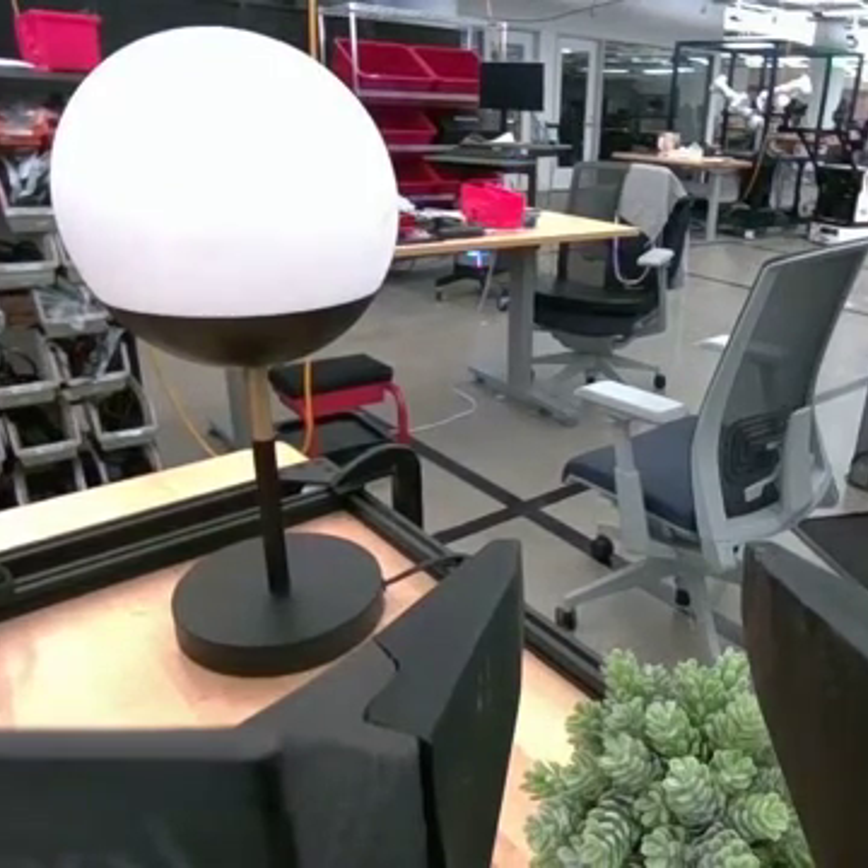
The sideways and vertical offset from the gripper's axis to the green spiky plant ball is 3.2 cm to the right and 17.6 cm down.
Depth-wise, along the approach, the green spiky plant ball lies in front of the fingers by 13.3 cm.
